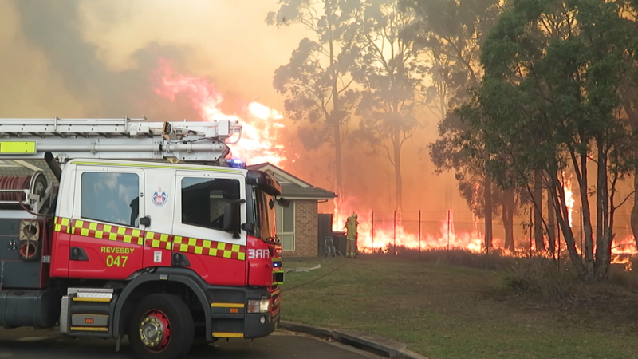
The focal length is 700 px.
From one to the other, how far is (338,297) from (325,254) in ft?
52.1

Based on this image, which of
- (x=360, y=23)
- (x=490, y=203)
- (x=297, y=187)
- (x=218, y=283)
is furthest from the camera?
(x=360, y=23)

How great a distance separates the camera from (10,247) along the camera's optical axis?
30.3 feet

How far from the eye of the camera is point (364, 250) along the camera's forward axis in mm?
39406

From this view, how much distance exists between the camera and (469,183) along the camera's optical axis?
45.0 metres

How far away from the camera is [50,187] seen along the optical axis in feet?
31.2

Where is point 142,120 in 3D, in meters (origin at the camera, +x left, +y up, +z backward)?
(2.51, 0.84, -9.89)

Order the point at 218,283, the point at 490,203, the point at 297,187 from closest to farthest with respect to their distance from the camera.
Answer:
the point at 218,283
the point at 297,187
the point at 490,203

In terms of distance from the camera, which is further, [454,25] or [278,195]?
[454,25]

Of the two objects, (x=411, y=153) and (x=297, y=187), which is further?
(x=411, y=153)

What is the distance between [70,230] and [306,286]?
415 inches

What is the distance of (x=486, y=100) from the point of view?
16.7 metres

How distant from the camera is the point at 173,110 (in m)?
45.7

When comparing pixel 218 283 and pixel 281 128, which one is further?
pixel 281 128

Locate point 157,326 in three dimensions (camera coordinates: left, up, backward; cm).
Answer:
(207, -188, -891)

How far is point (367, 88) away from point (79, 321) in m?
48.0

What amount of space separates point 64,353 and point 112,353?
68 centimetres

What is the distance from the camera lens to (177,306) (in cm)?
888

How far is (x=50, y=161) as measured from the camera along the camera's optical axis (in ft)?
30.8

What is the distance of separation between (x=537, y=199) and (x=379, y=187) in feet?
97.1

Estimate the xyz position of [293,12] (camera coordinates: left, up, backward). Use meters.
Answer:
(2.03, 13.47, -56.09)

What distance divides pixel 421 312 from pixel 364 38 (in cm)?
4292

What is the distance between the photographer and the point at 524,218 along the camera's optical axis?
51531mm
